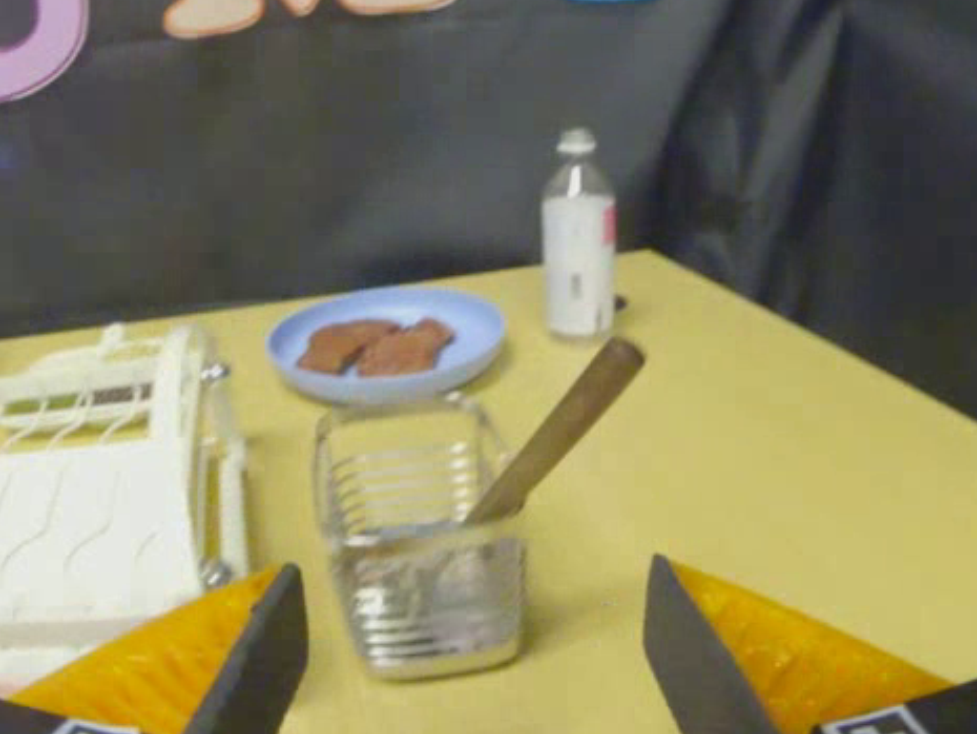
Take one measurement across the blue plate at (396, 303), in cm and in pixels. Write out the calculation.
Physical size ≈ 18.9 cm
Edge pixels: (272, 358), (502, 332)
Apparent size = √((502 − 272)² + (358 − 332)²) = 231 px
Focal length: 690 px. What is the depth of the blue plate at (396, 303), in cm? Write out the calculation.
Depth = focal length × physical size ÷ apparent size = 690 × 18.9 ÷ 231 = 56.5 cm
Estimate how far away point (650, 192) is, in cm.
82.9
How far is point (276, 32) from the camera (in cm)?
69.9
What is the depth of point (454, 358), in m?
0.53
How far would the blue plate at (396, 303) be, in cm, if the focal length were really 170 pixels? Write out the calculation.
Depth = focal length × physical size ÷ apparent size = 170 × 18.9 ÷ 231 = 13.9 cm
